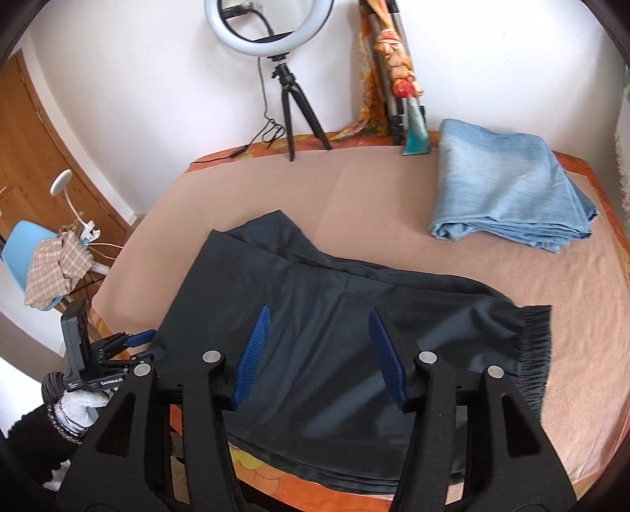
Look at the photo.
how far apart the point at (181, 144) and the point at (255, 258)
Use centimetres. Use a full sentence.
The direct distance between the point at (181, 144) and the point at (255, 258) works out to 66.4 cm.
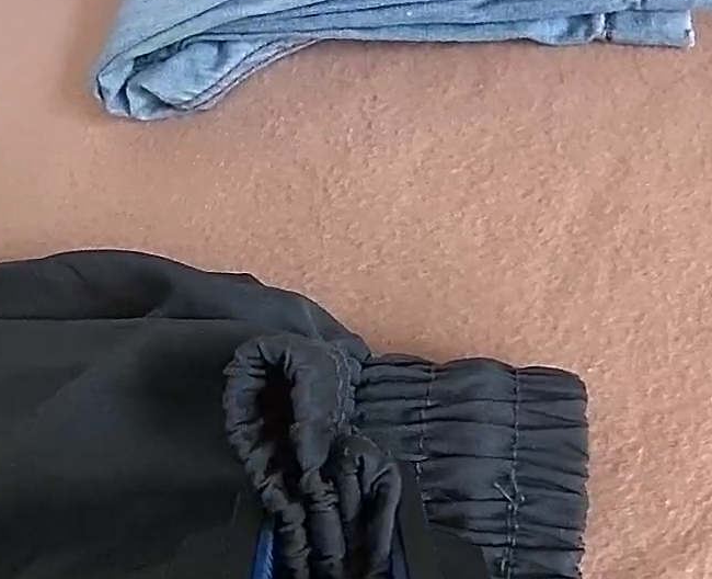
how far apart the point at (359, 45) and the point at (640, 180)
Use centimetres. Use a full sentence.
The direct distance between the point at (359, 45) and the point at (640, 180) works out to 10.7 cm.
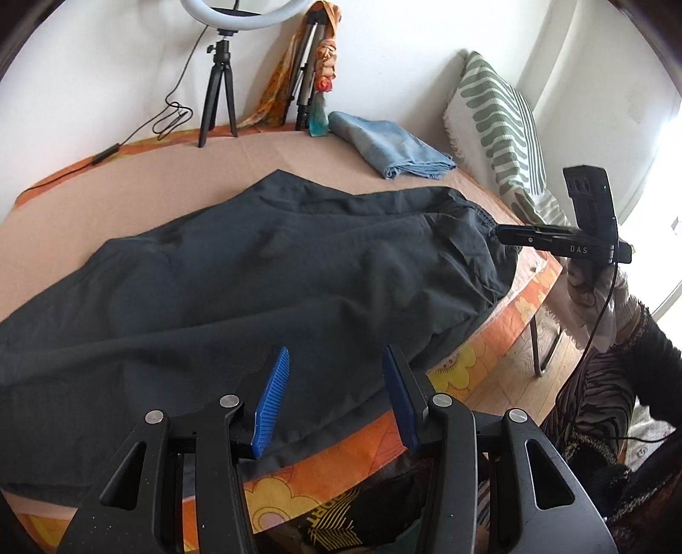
how far apart the point at (280, 428) and the point at (231, 214)
Use centimetres. Use a full sentence.
The direct distance between the point at (280, 428) and the point at (231, 214) works out to 20.7 cm.
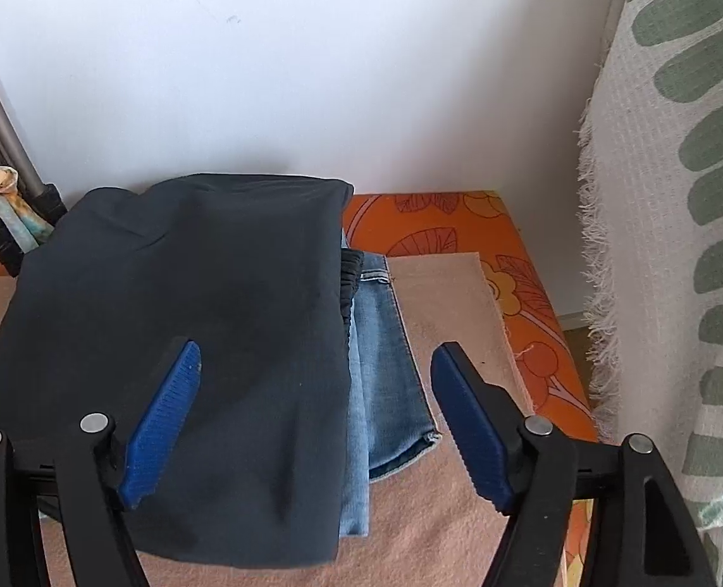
how far apart the point at (523, 354) and the point at (334, 348)
Use centimetres. Use a full sentence.
The direct distance between the point at (523, 354) and the point at (334, 348) works out to 19.3 cm.
